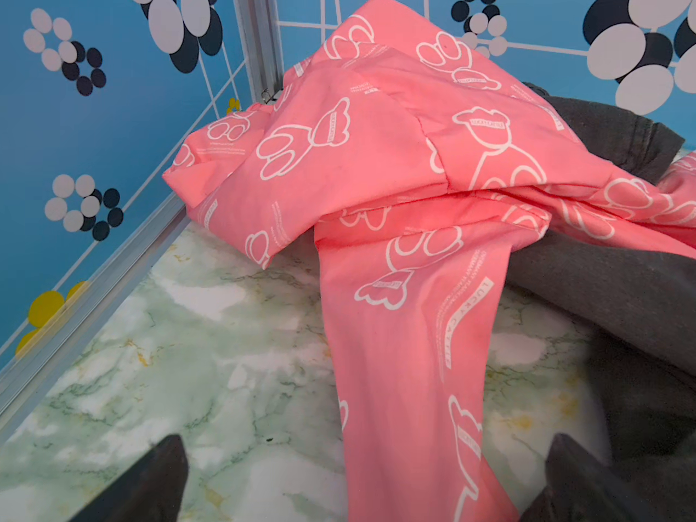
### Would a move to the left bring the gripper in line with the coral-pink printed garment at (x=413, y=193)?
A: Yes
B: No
B

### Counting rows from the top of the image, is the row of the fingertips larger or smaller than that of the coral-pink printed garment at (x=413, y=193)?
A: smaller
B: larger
B

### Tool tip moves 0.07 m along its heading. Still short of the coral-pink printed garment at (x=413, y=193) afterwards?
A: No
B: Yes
B

